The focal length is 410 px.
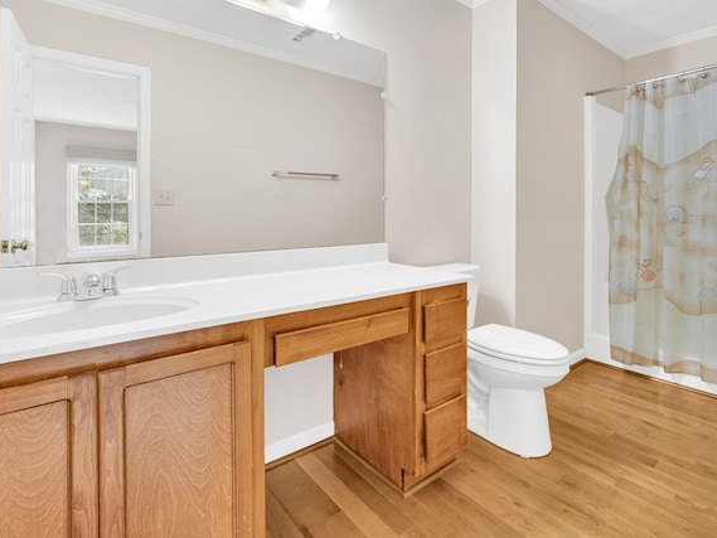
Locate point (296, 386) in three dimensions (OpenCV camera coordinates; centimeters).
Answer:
(-28, 53, 185)

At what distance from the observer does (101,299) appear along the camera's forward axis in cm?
125

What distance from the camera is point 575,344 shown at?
9.64 ft

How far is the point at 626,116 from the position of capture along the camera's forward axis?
259 cm

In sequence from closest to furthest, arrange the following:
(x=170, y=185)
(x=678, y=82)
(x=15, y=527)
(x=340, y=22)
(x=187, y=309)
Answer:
(x=15, y=527), (x=187, y=309), (x=170, y=185), (x=340, y=22), (x=678, y=82)

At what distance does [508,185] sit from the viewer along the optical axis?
2.39m

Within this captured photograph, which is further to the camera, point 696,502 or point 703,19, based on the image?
point 703,19

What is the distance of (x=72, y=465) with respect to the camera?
2.74 ft

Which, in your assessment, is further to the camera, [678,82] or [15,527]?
[678,82]

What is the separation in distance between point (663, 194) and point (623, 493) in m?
1.76

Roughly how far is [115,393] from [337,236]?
3.98 ft

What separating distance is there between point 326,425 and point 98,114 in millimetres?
1568

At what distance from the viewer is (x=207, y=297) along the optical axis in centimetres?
128

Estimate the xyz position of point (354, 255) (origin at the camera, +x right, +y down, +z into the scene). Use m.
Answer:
(-0.02, -0.07, 1.99)

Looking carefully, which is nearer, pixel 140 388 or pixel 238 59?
pixel 140 388

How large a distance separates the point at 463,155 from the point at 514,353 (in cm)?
128

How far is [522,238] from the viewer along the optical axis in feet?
7.99

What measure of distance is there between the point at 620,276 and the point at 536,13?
1704mm

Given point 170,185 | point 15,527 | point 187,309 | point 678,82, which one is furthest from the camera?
point 678,82

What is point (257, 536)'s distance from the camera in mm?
1122

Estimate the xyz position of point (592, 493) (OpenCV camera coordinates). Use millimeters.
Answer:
(915, 877, 1619)

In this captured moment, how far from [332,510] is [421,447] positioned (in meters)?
0.41

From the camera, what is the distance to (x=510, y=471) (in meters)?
1.76
